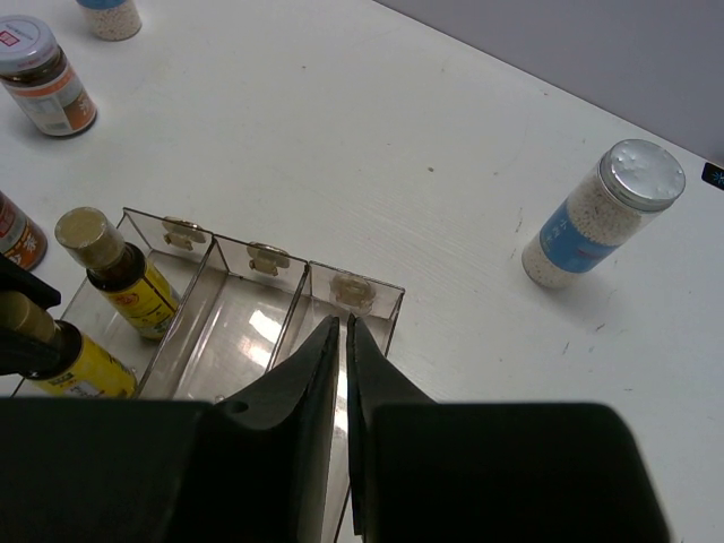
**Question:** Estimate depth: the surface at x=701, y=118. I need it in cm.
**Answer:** 50.3cm

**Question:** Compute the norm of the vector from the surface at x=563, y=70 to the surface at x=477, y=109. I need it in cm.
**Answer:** 12.3cm

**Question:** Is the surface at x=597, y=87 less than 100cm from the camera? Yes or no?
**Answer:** yes

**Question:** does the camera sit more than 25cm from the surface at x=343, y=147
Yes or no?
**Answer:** yes

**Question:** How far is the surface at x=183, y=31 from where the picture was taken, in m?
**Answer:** 0.548m

